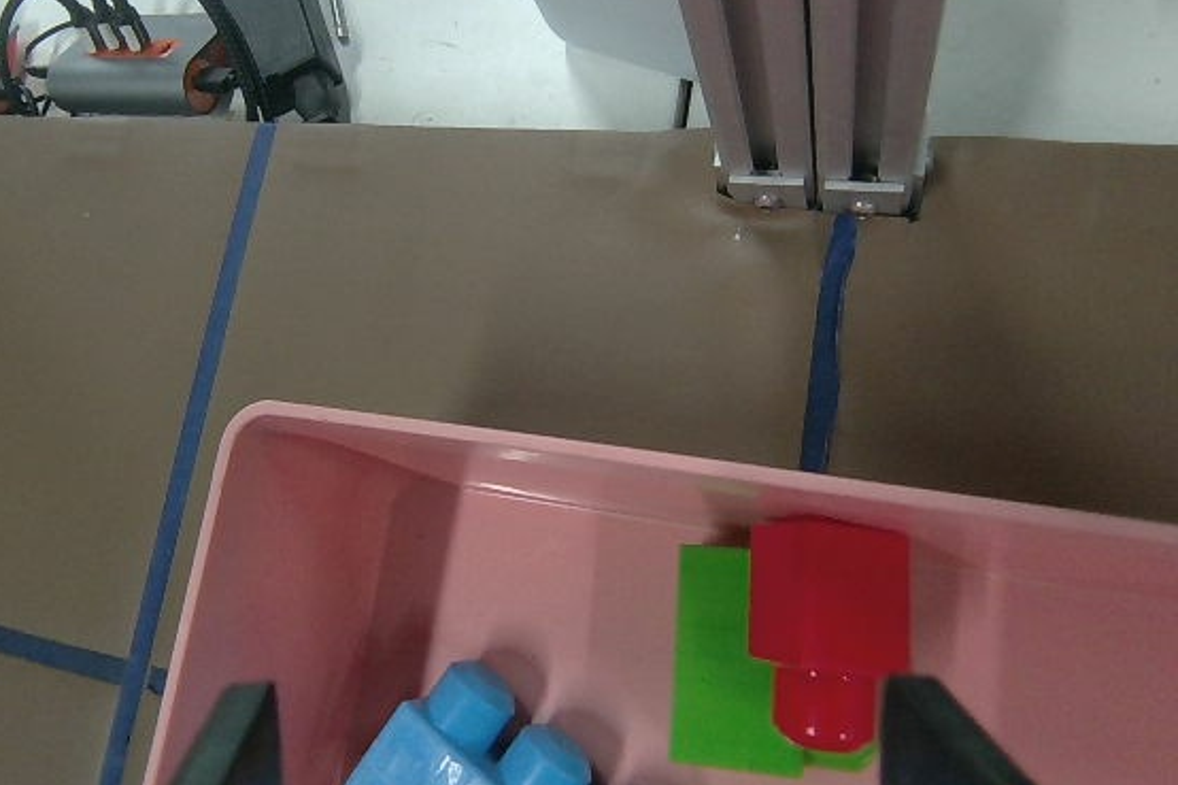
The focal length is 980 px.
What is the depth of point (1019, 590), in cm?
30.3
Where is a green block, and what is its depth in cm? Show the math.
Pixel: (721, 700)
Opposite edges: (737, 769), (747, 552)
Span in pixels = sqrt((747 - 737)^2 + (769 - 552)^2) = 217 px
True span: about 6.3 cm
Distance = focal length * true span / span in pixels = 980 * 6.3 / 217 = 28.5 cm
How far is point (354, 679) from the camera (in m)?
0.358
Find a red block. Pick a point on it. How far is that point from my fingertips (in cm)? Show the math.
Where the fingertips would meet: at (576, 707), depth: about 16.0 cm
Red block: at (830, 579), depth: about 27.4 cm
Forward = object depth - fingertip depth = 27.4 - 16.0 = 11.4 cm
Right of the fingertips: about 7.8 cm
Down from the fingertips: about 0.7 cm
Total distance = sqrt(forward^2 + right^2 + down^2) = sqrt(11.4^2 + 7.8^2 + 0.7^2) = 13.8 cm
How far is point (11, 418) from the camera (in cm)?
44.7
